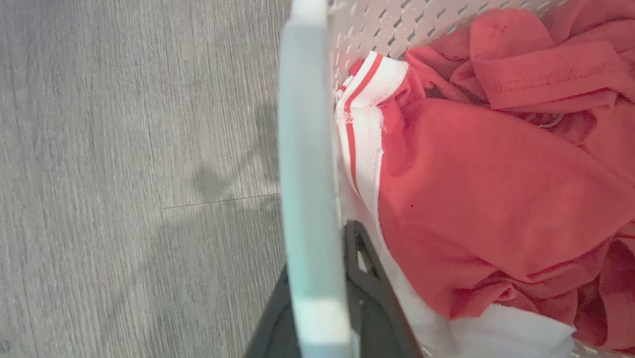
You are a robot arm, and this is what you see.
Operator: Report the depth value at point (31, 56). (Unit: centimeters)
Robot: 23.1
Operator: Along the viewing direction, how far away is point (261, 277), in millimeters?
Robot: 232
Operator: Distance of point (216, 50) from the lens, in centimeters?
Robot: 23.2
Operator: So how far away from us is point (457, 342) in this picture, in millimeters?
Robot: 179
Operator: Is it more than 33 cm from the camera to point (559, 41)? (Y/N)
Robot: N.
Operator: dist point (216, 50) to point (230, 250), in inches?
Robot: 5.4
